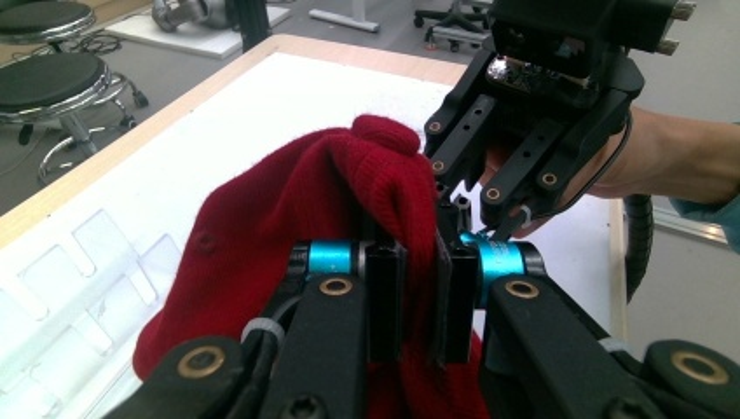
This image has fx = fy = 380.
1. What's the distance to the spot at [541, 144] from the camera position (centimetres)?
15.9
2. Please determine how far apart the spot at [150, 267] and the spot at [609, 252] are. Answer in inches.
14.7
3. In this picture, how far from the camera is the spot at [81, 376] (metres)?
0.236
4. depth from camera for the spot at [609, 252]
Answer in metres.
0.335
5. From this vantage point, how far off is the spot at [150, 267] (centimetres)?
25.9
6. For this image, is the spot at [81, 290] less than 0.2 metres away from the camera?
no
